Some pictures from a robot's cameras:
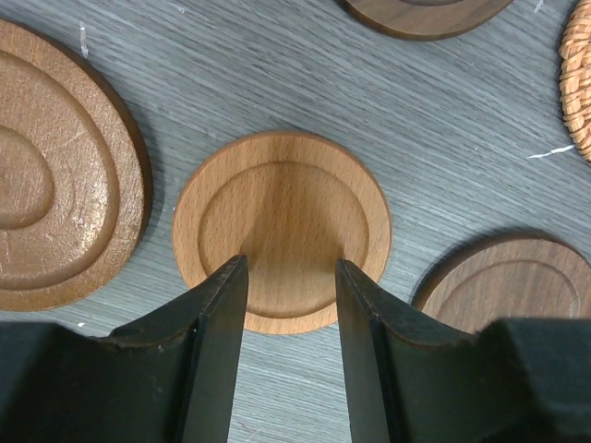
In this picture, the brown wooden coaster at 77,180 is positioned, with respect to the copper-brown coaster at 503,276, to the left.
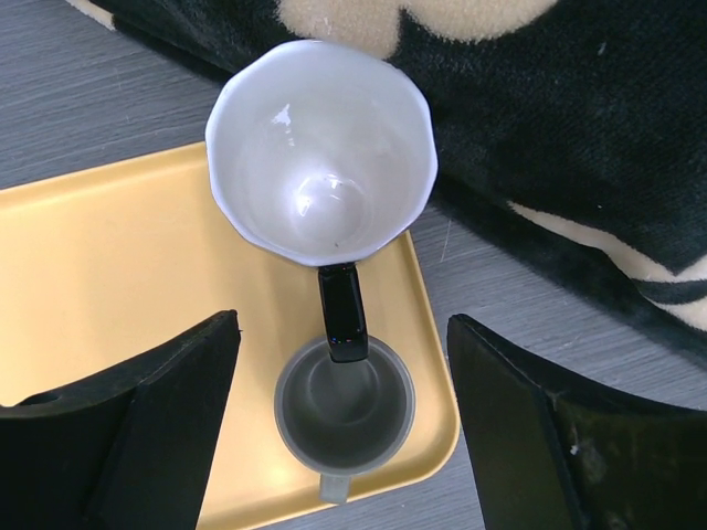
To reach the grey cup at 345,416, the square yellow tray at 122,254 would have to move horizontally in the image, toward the right.
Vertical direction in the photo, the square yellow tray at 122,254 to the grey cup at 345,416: down.
